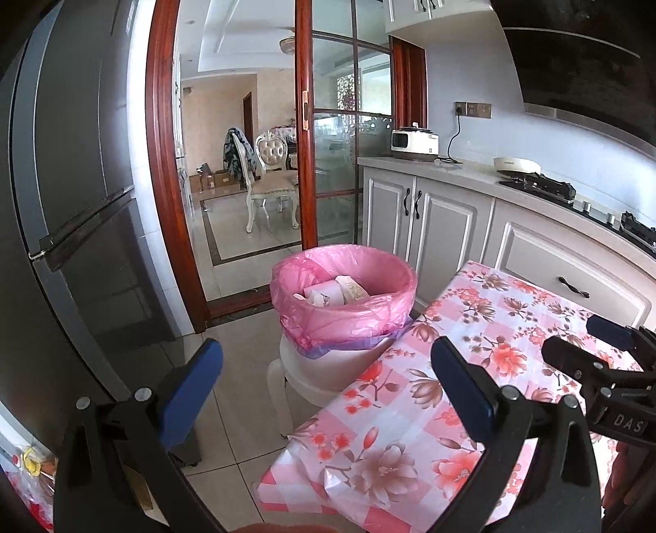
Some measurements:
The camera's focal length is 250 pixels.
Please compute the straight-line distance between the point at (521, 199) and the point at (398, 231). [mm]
649 millimeters
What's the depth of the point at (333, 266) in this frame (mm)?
551 millimeters
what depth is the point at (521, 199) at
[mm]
581 millimeters
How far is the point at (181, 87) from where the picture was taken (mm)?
3307 millimeters
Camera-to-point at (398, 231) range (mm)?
1180 millimeters
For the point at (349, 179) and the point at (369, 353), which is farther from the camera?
the point at (349, 179)
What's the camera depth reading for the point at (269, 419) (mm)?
827 millimeters
